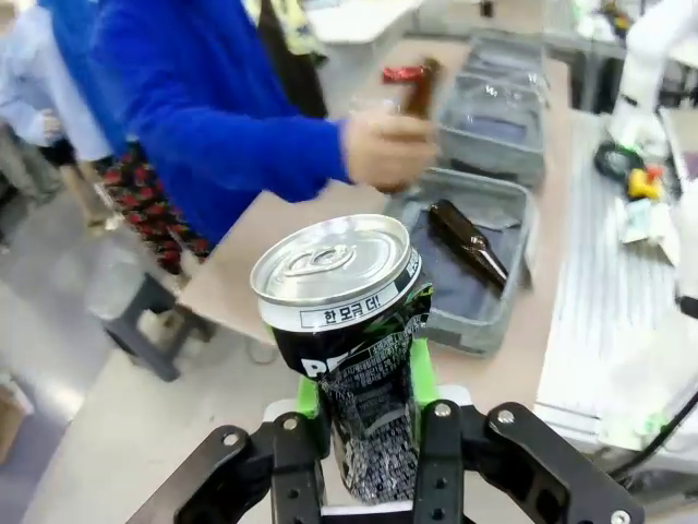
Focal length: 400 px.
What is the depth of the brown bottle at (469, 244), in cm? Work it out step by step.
Physical span ≈ 5.4 cm
Opposite edges: (457, 257), (481, 233)
Span in the image = √((481 − 457)² + (257 − 233)²) = 34 px
Distance = focal length × physical span / span in the image = 400 × 5.4 / 34 = 63.5 cm
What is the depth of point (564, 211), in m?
0.665
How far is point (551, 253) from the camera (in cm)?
60.8
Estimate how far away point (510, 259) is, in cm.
59.9
